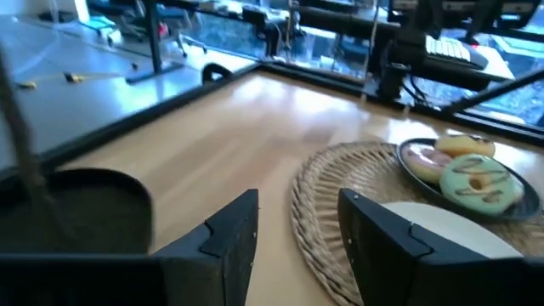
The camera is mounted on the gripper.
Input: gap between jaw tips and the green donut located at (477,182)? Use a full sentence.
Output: The Euclidean distance from the gripper fingertips to the green donut located at (477,182) is 0.364 meters.
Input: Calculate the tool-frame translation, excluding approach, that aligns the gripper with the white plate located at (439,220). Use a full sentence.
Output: Aligning the claw with the white plate located at (439,220) in the end effector's frame takes 0.190 meters right and 0.133 meters down.
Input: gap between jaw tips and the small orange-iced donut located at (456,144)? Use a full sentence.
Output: The Euclidean distance from the gripper fingertips to the small orange-iced donut located at (456,144) is 0.420 meters.
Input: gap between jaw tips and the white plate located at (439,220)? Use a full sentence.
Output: The Euclidean distance from the gripper fingertips to the white plate located at (439,220) is 0.300 meters.
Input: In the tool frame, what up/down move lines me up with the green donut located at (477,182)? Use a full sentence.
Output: The gripper's vertical error to the green donut located at (477,182), expressed in its own frame, is 0.102 meters down.
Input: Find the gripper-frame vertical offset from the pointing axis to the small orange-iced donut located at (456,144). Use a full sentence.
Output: In the gripper's frame, the vertical correction needed to align with the small orange-iced donut located at (456,144) is 0.074 meters down.
